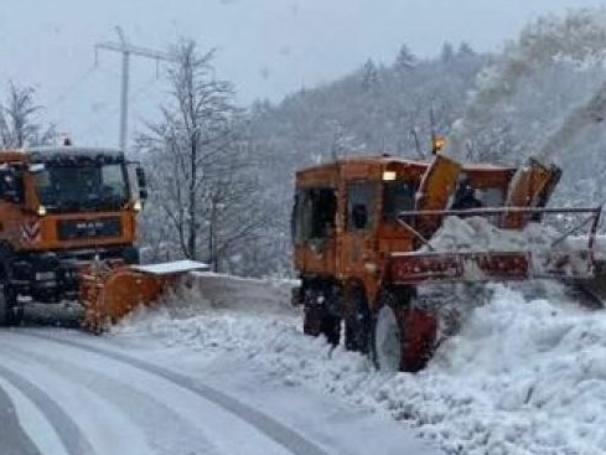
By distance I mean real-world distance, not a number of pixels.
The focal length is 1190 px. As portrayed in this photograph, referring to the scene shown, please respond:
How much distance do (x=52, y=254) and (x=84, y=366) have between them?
7.00 metres

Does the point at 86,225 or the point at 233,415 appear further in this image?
the point at 86,225

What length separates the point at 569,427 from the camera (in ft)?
28.1

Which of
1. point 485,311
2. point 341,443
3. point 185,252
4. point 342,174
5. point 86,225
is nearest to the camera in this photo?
point 341,443

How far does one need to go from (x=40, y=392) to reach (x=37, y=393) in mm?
102

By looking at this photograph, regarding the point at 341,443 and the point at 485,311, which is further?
the point at 485,311

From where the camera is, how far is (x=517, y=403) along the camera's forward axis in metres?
9.79

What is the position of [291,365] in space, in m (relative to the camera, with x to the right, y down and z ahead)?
(-0.14, 1.73, 14.92)

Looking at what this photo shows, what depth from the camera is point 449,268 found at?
42.0ft

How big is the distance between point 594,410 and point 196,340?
1060 cm

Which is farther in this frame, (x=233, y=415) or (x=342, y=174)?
(x=342, y=174)

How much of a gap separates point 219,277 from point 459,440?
44.0 feet

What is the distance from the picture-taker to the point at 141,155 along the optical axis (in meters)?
56.6

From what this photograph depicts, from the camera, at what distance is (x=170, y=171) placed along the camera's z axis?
5265 centimetres

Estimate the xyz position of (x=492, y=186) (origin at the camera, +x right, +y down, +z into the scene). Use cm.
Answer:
(234, -50, 1466)

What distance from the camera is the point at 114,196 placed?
23.2m

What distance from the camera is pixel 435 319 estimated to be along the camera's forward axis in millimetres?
12527

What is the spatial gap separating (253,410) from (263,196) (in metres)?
45.3

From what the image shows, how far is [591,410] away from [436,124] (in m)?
50.7

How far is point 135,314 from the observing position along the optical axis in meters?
21.3

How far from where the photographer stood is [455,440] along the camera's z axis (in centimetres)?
941

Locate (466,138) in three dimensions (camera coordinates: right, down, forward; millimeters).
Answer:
(1949, -1062, 14144)

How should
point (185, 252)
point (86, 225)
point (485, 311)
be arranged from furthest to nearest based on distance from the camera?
point (185, 252) > point (86, 225) > point (485, 311)
